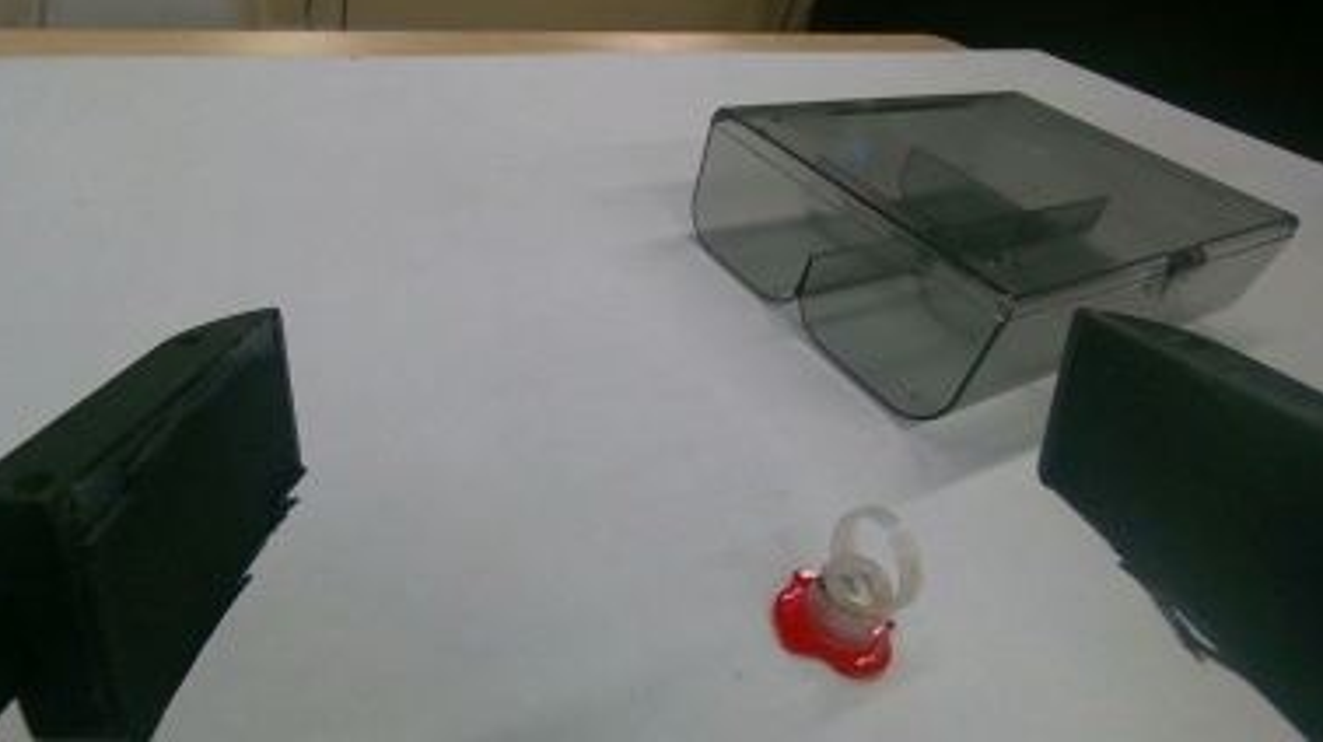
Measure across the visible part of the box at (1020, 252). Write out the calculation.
Real size: about 18.9 cm
Endpoints: (728, 267), (1284, 240)
Size in pixels = sqrt((1284 - 728)^2 + (267 - 240)^2) = 557 px
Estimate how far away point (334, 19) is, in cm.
142.2
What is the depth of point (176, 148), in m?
0.277
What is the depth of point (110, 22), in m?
2.096
